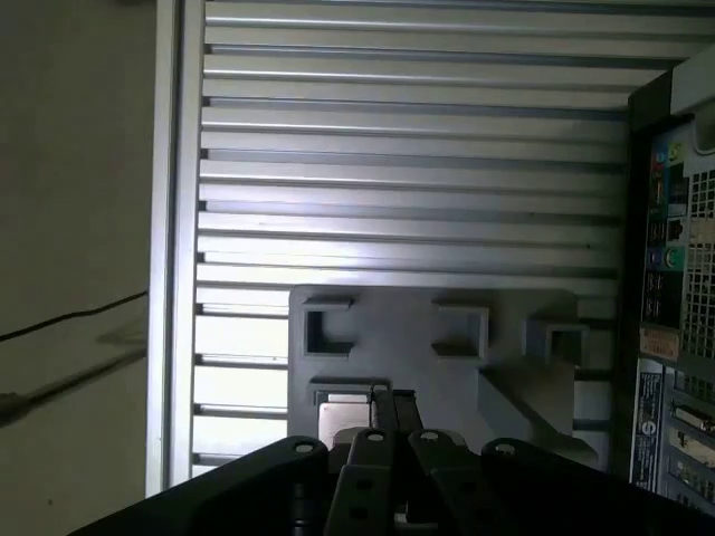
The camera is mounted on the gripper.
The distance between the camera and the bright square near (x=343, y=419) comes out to 0.319 meters.
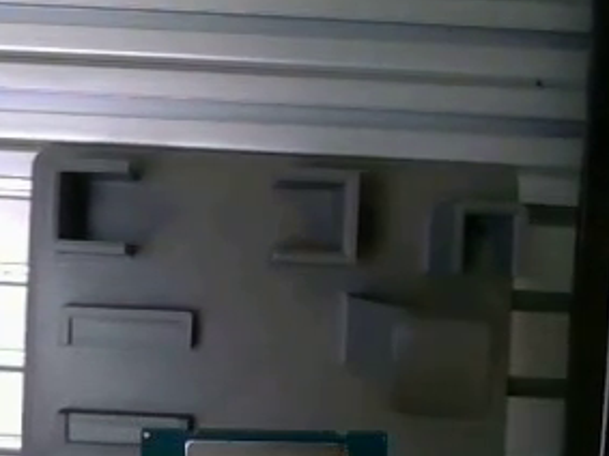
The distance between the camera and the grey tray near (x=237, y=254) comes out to 0.381 meters.
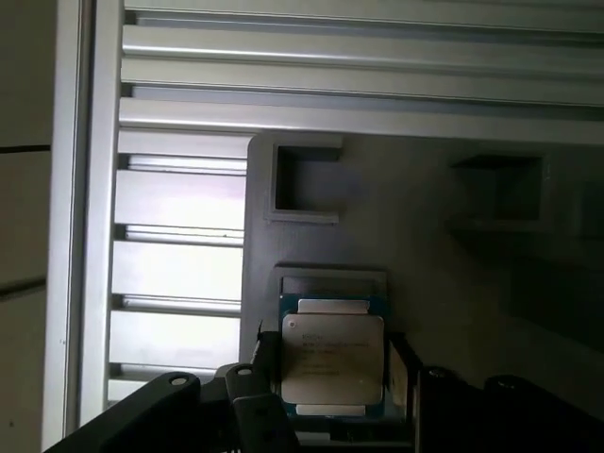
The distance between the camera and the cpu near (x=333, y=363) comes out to 0.154 meters.
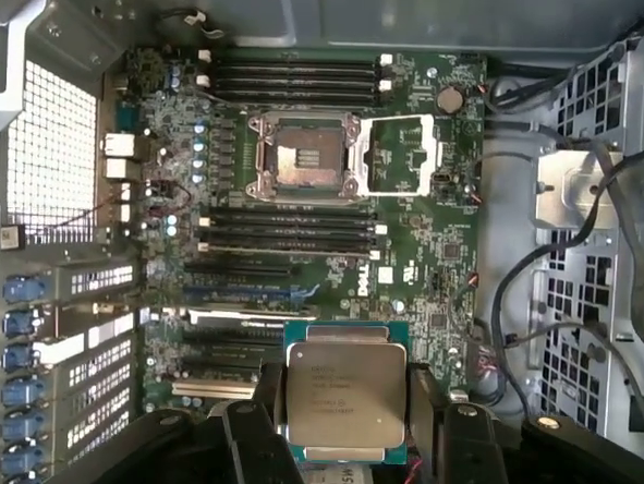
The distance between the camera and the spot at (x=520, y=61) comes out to 0.369 meters.
